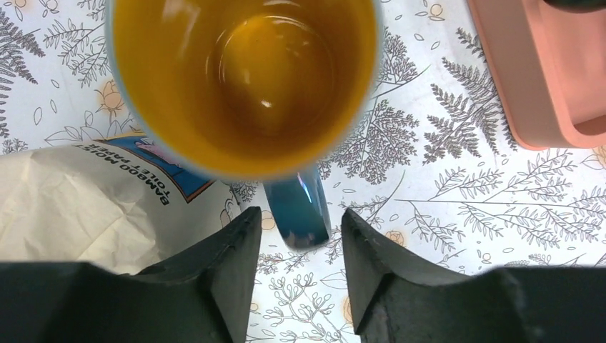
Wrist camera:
Query: Would a robot that believes the crumpled paper packet @ (78, 194) is further right than the handle @ (300, 210) in this view be mistaken?
Result: yes
Query: When the gripper slides sideways to push the crumpled paper packet @ (78, 194), which side of the gripper trails, right or left, from the camera's view?
Result: right
